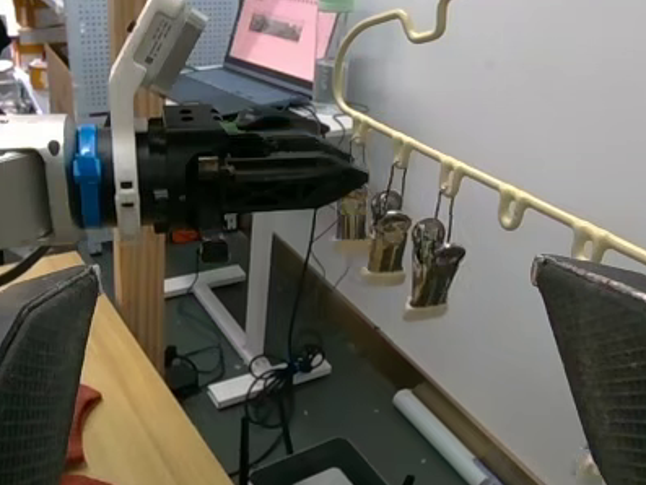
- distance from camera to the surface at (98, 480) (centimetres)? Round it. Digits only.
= 39
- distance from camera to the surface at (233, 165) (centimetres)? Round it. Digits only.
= 29
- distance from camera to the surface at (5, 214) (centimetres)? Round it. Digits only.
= 26
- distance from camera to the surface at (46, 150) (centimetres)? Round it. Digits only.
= 26
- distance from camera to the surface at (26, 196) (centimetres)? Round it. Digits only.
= 26
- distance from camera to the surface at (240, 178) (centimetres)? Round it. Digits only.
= 28
